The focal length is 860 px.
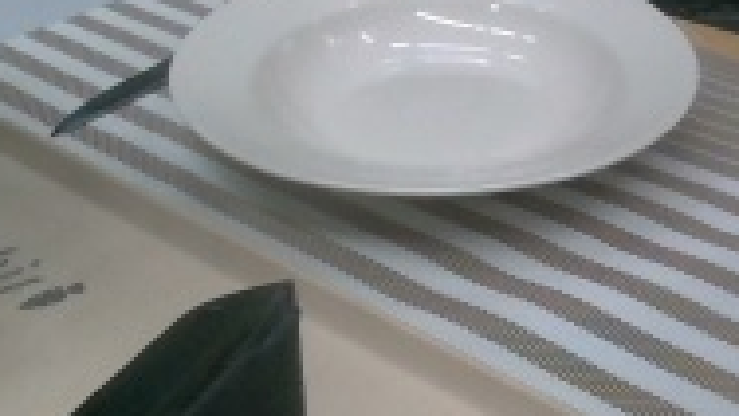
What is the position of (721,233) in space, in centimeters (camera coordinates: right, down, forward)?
(13.2, 0.9, 30.5)

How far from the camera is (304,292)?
28.4 centimetres

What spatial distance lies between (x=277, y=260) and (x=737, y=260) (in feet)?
0.528

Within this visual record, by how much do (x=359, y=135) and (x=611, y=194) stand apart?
0.107m

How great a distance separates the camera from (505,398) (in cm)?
23.9

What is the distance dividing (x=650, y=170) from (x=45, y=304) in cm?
22.8

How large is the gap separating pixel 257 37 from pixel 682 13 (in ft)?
5.687

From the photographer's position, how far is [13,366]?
10.98 inches

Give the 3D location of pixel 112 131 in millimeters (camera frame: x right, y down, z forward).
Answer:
(-106, -31, 397)

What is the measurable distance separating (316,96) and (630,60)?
13.7 cm

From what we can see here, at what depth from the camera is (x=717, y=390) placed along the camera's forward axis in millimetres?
244

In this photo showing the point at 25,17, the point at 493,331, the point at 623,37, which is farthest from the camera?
the point at 25,17

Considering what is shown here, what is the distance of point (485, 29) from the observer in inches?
16.54

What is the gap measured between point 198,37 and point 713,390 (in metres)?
0.257

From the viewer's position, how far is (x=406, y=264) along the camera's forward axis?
0.306 m

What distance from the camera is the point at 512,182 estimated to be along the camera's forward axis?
0.916 feet

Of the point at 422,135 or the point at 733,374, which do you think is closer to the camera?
the point at 733,374

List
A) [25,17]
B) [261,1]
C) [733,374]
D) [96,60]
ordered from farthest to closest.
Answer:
[25,17] > [96,60] > [261,1] > [733,374]

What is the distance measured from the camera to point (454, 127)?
368 mm

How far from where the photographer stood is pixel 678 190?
0.329 meters

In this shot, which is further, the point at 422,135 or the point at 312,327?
the point at 422,135

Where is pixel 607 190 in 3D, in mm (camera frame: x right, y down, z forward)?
(95, -8, 333)

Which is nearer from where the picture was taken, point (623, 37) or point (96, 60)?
point (623, 37)
